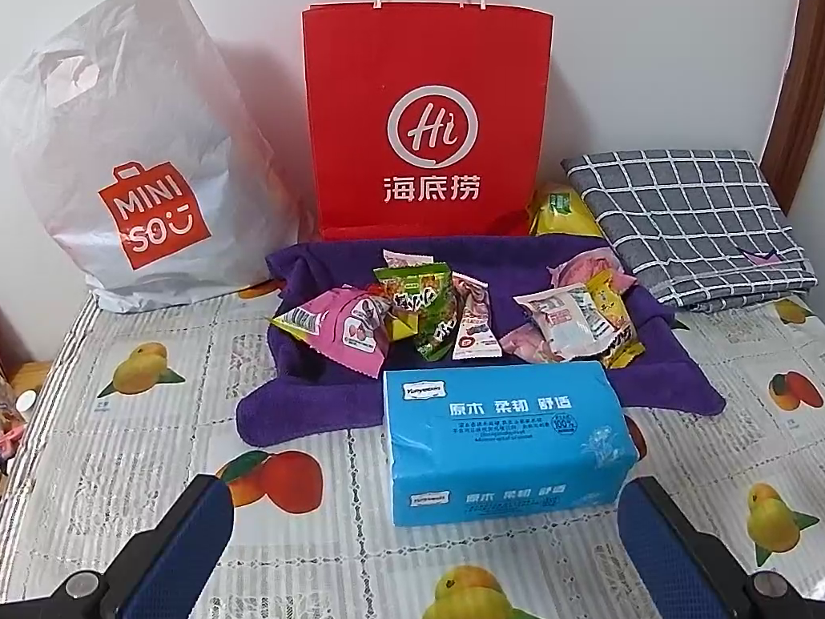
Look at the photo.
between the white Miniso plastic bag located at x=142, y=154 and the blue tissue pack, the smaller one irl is the blue tissue pack.
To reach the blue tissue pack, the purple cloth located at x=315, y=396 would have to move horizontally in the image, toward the right.
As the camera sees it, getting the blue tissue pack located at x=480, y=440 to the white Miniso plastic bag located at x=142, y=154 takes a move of 26.8 cm to the left, 21.4 cm up and 6.0 cm forward.
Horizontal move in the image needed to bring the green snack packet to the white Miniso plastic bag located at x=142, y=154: left.
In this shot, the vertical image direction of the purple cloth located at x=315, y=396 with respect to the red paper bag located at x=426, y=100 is down.
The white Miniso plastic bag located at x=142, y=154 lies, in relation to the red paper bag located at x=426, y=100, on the left side of it in the image.
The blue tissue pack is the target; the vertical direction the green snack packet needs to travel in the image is down.
